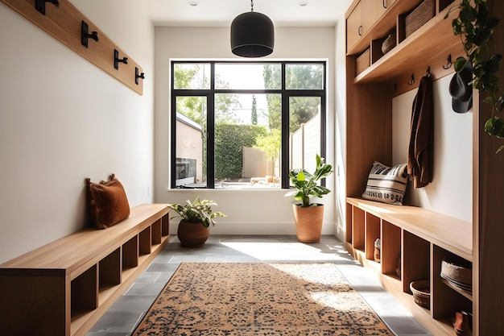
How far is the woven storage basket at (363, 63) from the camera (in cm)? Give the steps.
Edge pixels: (369, 47), (357, 75)
Real span ~ 32.0 cm
Span in the image = sqrt((369 - 357)**2 + (75 - 47)**2) = 30 px
Focal length ~ 350 px
Distance from the camera = focal length * real span / span in the image = 350 * 32.0 / 30 = 373.3 cm
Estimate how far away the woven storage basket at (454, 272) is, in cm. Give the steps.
Edge pixels: (440, 269), (471, 278)
Real span ~ 17.5 cm
Span in the image = sqrt((471 - 440)**2 + (278 - 269)**2) = 32 px
Distance from the camera = focal length * real span / span in the image = 350 * 17.5 / 32 = 191.4 cm
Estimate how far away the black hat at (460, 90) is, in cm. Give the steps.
Edge pixels: (466, 62), (466, 112)
Real span ~ 33.6 cm
Span in the image = 112 - 62 = 50 px
Distance from the camera = focal length * real span / span in the image = 350 * 33.6 / 50 = 235.2 cm
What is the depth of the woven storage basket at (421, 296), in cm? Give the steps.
Edge pixels: (425, 280), (425, 308)
Real span ~ 19.1 cm
Span in the image = 308 - 280 = 28 px
Distance from the camera = focal length * real span / span in the image = 350 * 19.1 / 28 = 238.8 cm
